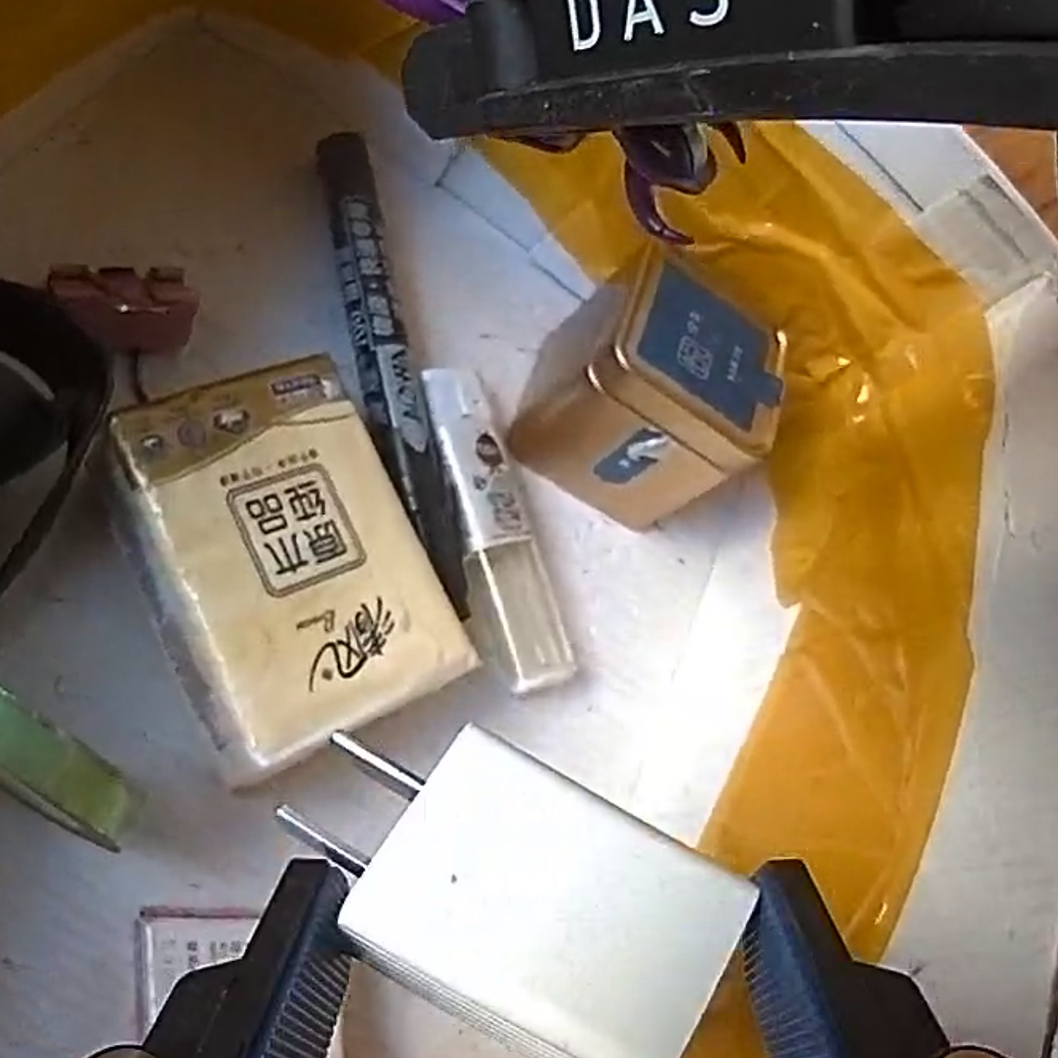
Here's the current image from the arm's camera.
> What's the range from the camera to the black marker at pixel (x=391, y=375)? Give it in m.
0.219 m or so.
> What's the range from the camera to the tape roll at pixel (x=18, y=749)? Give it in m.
0.129 m or so.
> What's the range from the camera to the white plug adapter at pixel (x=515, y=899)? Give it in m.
0.109 m or so.
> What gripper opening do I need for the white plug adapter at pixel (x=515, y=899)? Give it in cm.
About 4.1 cm, judging by the image.
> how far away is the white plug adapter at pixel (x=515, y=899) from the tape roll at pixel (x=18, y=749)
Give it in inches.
Roughly 3.0 in in a straight line.
